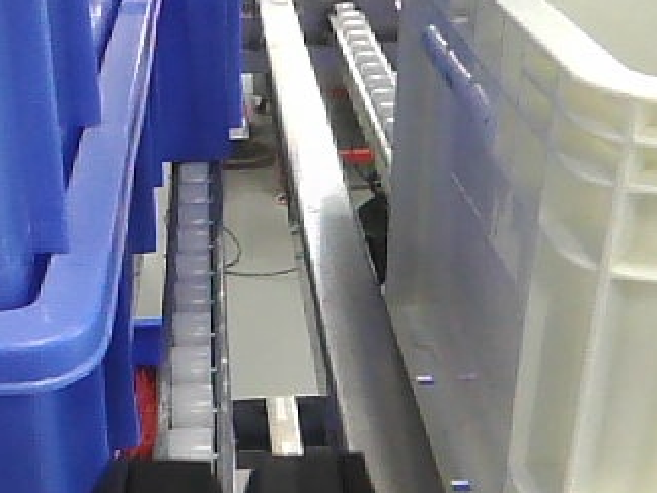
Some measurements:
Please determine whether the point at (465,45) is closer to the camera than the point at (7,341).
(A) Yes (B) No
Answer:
(B)
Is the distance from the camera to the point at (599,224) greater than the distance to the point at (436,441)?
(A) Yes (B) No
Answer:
(B)
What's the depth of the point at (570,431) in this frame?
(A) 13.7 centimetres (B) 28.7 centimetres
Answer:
(B)
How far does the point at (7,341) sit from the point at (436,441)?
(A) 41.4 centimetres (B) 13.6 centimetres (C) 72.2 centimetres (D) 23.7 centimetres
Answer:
(D)
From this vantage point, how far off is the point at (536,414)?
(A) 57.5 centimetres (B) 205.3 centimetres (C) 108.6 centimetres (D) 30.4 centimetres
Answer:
(D)
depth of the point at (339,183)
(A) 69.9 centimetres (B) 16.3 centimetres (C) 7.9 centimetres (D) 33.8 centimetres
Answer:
(A)
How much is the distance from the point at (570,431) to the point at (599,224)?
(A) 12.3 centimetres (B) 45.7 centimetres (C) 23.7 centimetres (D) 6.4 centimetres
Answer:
(D)
